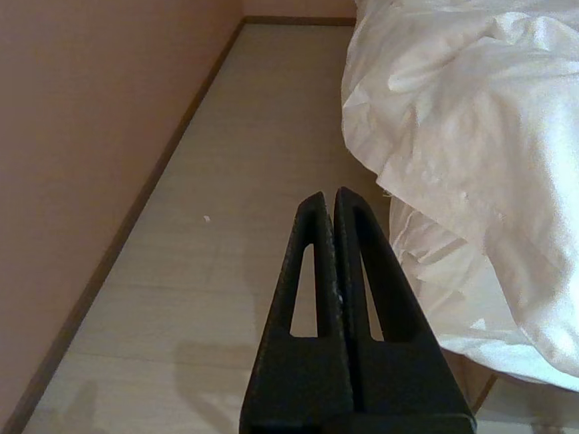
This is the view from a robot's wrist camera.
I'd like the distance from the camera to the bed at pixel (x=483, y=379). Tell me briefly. The z-distance from the camera to the bed at pixel (x=483, y=379) is 746 millimeters.
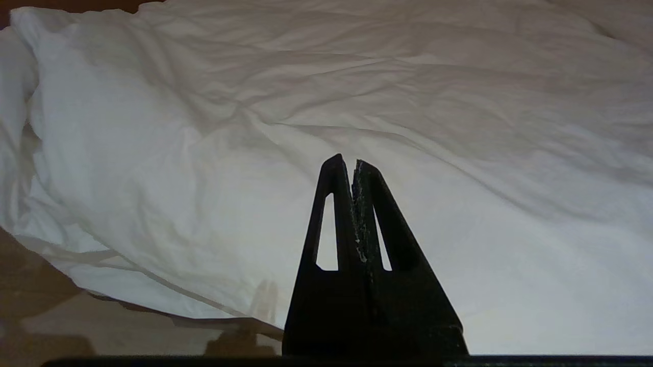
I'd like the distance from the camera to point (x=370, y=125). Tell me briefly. The z-distance from the camera to point (x=370, y=125) is 480 millimeters.
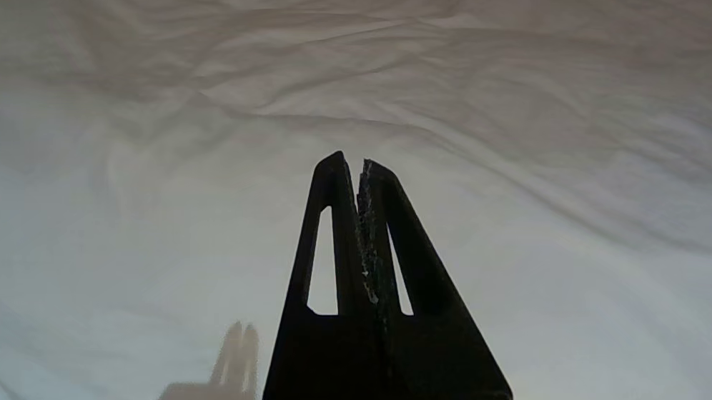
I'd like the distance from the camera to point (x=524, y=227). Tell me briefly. The z-distance from the camera to point (x=524, y=227) is 421 millimeters.
